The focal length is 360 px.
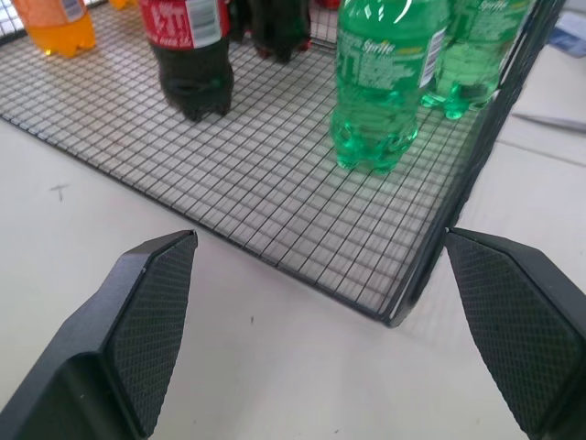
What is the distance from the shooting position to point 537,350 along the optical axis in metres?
0.07

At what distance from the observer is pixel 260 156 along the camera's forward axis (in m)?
0.28

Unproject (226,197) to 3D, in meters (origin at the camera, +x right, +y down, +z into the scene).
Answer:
(-0.044, -0.015, 0.255)

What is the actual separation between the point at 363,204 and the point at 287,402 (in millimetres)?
135

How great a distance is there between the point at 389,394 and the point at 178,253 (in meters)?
0.13

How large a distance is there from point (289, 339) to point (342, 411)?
0.04 meters

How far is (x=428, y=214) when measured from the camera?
24.2 centimetres

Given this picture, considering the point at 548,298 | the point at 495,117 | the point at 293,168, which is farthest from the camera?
the point at 293,168

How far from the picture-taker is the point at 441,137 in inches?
11.71

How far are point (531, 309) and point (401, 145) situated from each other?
0.689 ft

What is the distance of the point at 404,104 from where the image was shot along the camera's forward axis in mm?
227

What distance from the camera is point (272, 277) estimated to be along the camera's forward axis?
21.3cm

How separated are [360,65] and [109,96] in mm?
244

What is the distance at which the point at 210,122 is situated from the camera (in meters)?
0.31

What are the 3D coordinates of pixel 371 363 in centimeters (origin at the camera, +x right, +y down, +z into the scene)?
(4.1, 7.2, 17.9)

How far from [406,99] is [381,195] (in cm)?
6.6

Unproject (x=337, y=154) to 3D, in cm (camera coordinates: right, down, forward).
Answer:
(3.5, -4.8, 26.8)

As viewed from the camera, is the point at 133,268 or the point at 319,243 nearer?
the point at 133,268

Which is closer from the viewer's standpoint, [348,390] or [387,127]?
[348,390]

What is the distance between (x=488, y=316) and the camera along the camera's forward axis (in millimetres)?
81

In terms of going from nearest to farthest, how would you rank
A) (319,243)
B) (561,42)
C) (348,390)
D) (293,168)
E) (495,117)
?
(495,117), (348,390), (319,243), (293,168), (561,42)

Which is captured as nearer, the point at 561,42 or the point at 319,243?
the point at 319,243

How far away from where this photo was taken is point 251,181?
264 mm
